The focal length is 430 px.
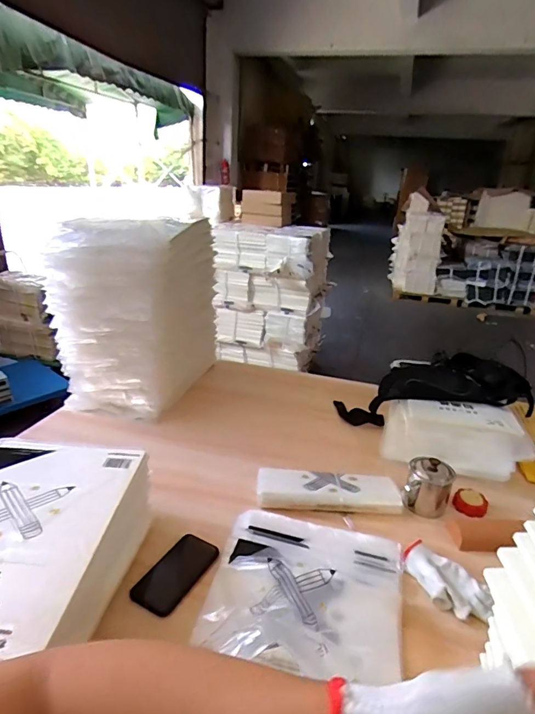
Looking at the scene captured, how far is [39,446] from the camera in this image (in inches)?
30.22

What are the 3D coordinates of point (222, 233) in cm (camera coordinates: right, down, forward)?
(-26.9, -74.1, 261.4)

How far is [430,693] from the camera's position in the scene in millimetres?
233

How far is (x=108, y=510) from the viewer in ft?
2.02

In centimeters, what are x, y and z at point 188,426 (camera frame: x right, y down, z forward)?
(-21.1, 18.6, 115.6)

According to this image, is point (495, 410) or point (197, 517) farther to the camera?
point (495, 410)

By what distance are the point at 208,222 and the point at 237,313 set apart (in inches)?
56.71

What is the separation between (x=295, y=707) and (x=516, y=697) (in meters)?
0.12

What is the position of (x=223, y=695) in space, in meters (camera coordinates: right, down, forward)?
(-0.026, 0.202, 0.260)

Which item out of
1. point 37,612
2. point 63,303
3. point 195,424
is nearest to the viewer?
point 37,612

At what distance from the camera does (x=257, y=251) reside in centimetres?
246.0

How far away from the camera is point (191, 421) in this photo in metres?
1.18

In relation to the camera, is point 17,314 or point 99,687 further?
point 17,314

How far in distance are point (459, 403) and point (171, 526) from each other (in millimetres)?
738

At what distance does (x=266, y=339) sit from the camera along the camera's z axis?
2652 mm

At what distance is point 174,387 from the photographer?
114.1 cm

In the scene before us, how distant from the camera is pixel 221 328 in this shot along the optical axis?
2.71 metres

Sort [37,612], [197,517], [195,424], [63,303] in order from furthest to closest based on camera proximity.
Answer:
1. [195,424]
2. [63,303]
3. [197,517]
4. [37,612]

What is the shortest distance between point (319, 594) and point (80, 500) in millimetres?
386

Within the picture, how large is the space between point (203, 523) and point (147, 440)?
31.0cm

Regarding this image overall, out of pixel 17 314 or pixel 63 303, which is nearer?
pixel 63 303

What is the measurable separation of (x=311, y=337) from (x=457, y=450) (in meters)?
1.83

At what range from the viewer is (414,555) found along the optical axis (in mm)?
755
